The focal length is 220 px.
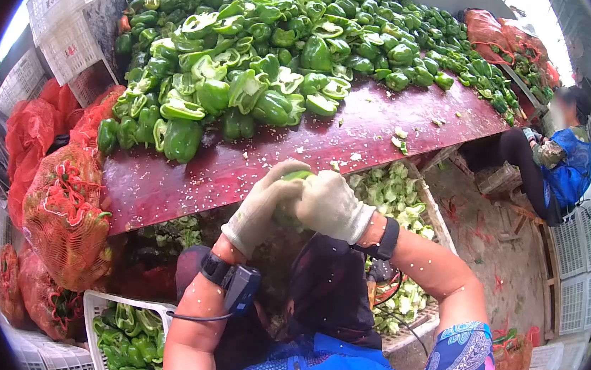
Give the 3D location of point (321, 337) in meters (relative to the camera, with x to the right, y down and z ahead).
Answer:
(0.046, 0.291, 0.340)

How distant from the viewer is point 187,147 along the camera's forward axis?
0.455m

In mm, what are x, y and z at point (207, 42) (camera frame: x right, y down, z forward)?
(-270, -427, 516)

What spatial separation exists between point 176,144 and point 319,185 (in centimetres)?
34.9

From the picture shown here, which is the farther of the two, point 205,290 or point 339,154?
point 339,154

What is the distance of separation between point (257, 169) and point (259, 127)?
0.413 feet

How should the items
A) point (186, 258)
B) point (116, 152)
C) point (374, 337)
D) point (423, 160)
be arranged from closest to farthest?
1. point (186, 258)
2. point (374, 337)
3. point (116, 152)
4. point (423, 160)

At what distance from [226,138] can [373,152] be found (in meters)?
0.377

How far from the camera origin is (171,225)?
77.0 centimetres

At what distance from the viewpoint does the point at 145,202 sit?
446 millimetres

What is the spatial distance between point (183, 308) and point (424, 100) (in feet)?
3.021

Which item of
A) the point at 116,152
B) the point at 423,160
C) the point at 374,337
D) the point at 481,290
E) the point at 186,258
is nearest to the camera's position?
the point at 481,290

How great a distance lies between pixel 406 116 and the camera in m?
0.619

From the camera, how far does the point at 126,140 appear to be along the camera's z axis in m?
0.468

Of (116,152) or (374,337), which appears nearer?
(374,337)

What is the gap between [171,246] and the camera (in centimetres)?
73.6

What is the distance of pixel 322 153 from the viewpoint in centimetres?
52.8

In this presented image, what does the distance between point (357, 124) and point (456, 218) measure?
2.367 ft

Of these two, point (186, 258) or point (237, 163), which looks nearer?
point (186, 258)

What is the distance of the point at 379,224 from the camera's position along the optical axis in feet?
0.937

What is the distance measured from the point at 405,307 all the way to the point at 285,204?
0.491m

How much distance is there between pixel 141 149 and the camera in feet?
1.660

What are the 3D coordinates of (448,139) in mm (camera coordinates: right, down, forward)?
(513, -153, 592)
